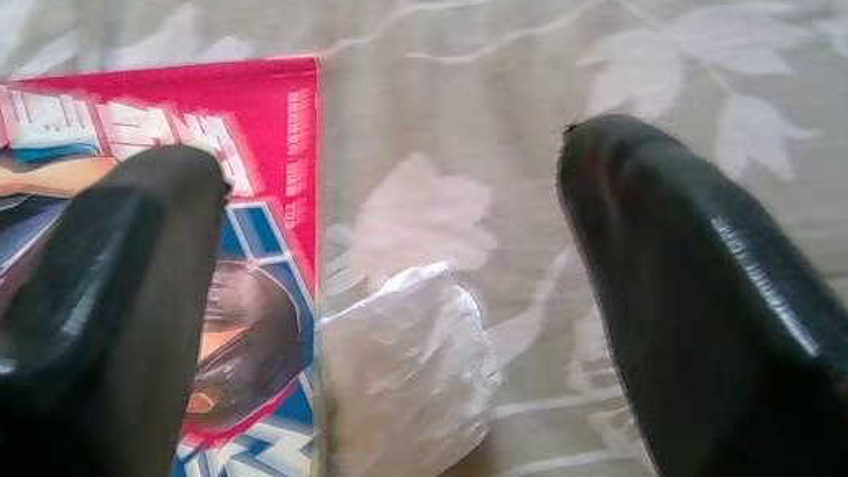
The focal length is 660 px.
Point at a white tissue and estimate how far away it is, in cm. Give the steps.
Location: (412, 372)
Opposite edges: (334, 400), (499, 384)
Size in the image = √((499 - 334)² + (400 - 384)²) = 166 px
True size ≈ 4.2 cm
Depth = focal length × true size / size in the image = 660 × 4.2 / 166 = 16.7 cm
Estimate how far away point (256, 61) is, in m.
0.213
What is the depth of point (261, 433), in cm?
15.8
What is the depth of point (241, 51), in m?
0.215
